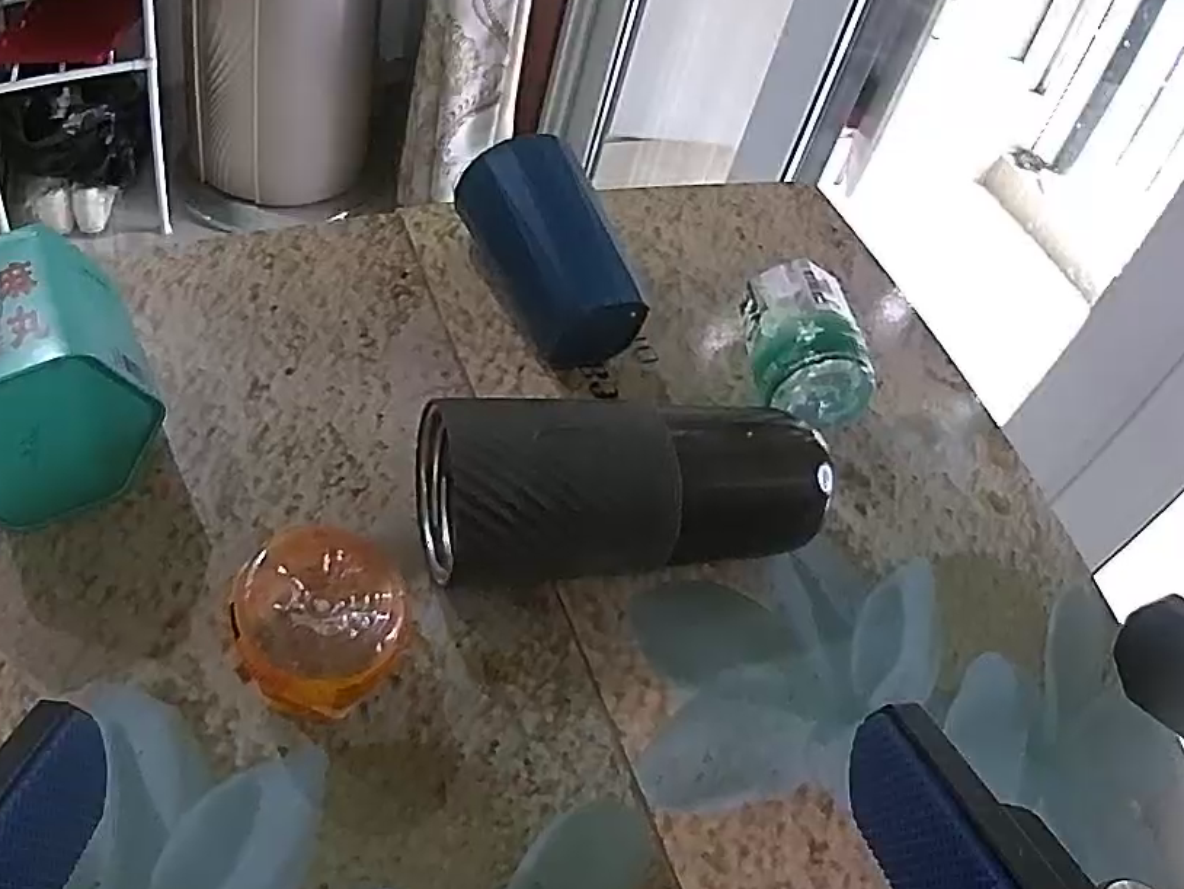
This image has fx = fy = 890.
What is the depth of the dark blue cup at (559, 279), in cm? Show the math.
True span ≈ 13.2 cm
Opposite edges: (496, 144), (598, 362)
Span in the image = sqrt((598 - 496)^2 + (362 - 144)^2) = 241 px
Depth = focal length * true span / span in the image = 890 * 13.2 / 241 = 48.7 cm
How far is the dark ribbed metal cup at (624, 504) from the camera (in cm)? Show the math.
True span ≈ 7.0 cm
Opposite edges: (624, 402), (624, 573)
Span in the image = 573 - 402 = 171 px
Depth = focal length * true span / span in the image = 890 * 7.0 / 171 = 36.4 cm
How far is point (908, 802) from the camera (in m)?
0.094
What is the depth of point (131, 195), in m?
1.567
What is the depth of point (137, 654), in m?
0.344
